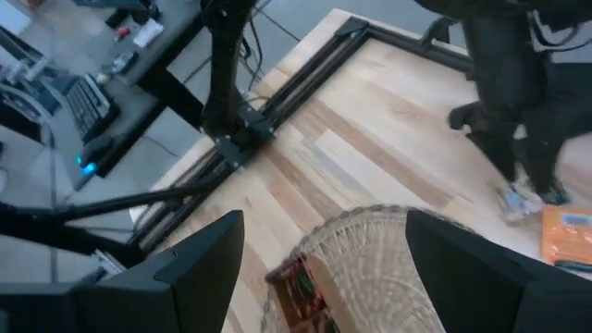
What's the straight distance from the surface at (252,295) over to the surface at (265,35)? approximately 234.7cm
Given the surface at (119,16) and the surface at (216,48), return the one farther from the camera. the surface at (119,16)
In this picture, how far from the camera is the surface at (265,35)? approximately 244.8cm
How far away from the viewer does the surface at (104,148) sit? approximately 84.5cm
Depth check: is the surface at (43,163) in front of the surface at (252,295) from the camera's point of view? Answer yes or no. no
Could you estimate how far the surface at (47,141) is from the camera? approximately 351.0cm
